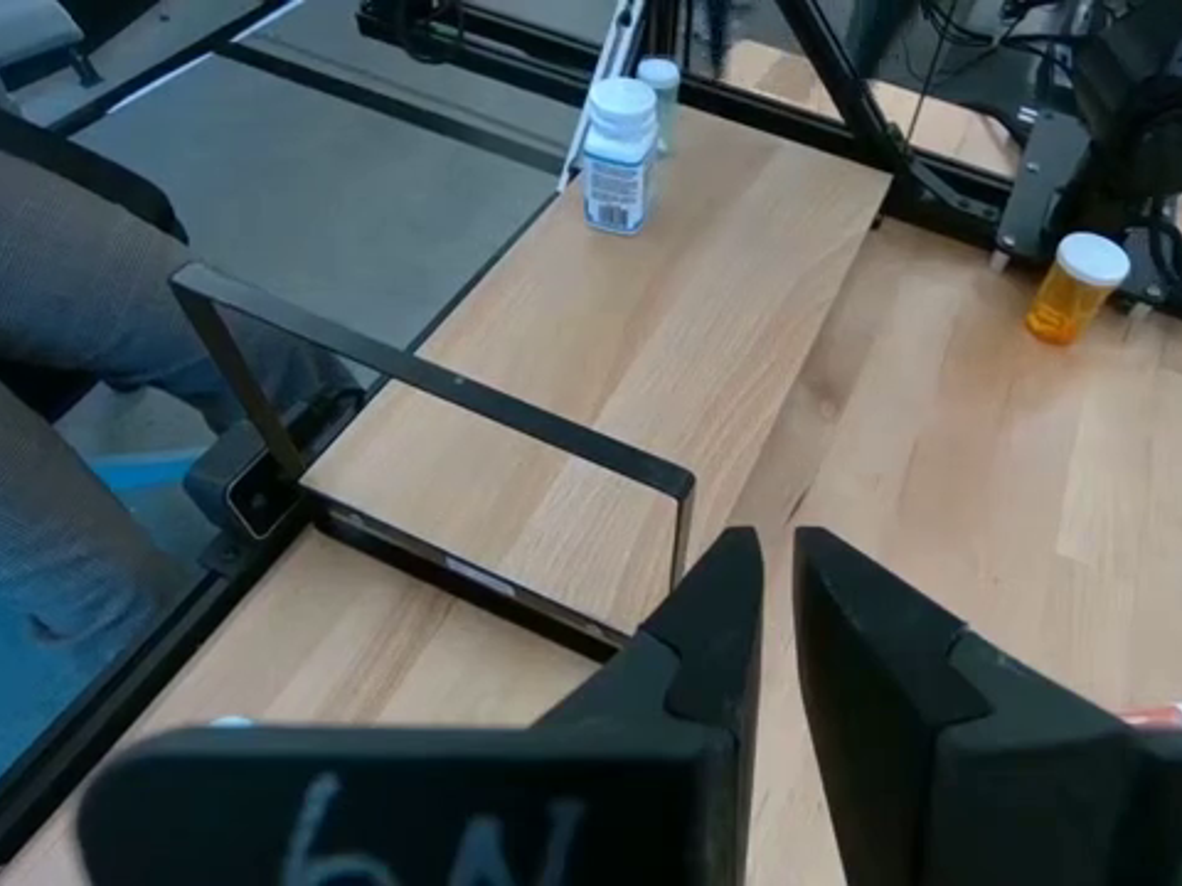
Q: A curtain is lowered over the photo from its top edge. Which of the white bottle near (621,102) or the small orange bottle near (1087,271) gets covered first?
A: the white bottle
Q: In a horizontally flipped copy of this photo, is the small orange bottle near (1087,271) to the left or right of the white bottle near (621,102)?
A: left
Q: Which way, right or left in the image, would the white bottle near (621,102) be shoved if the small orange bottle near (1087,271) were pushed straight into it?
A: left
